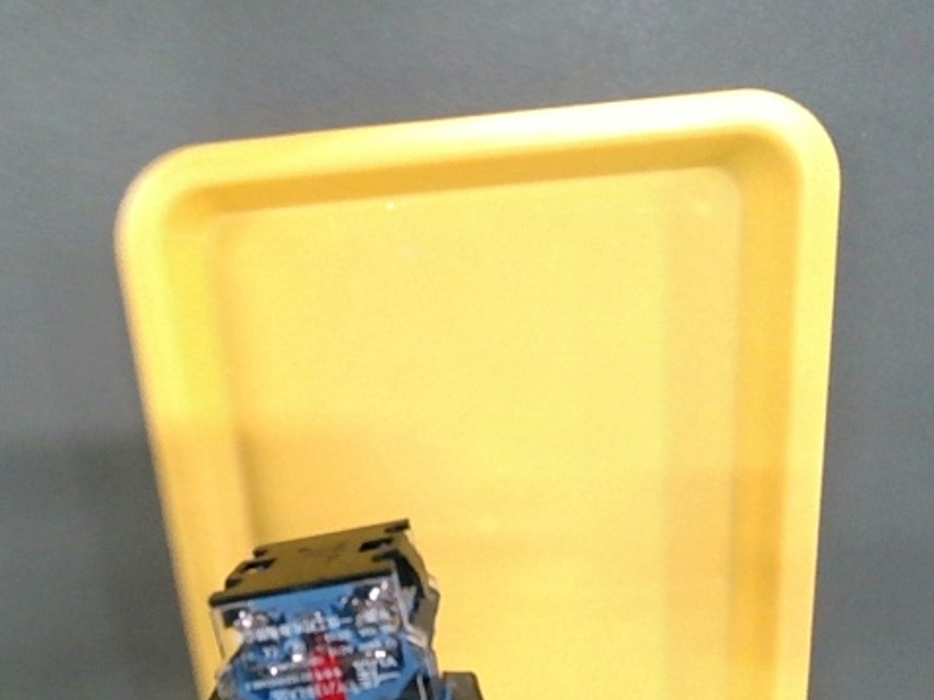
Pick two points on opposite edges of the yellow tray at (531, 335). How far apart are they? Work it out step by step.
Real size ≈ 26.8 cm
Edge pixels: (149, 428), (821, 468)
Apparent size = √((821 − 149)² + (468 − 428)²) = 673 px
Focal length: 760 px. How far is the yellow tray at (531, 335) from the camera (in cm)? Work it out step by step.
Depth = focal length × real size / apparent size = 760 × 26.8 / 673 = 30.3 cm
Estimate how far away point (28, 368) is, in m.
0.334
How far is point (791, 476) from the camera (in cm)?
30.3
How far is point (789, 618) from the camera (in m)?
0.320
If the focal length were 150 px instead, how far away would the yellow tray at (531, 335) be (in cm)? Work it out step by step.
Depth = focal length × real size / apparent size = 150 × 26.8 / 673 = 6.0 cm
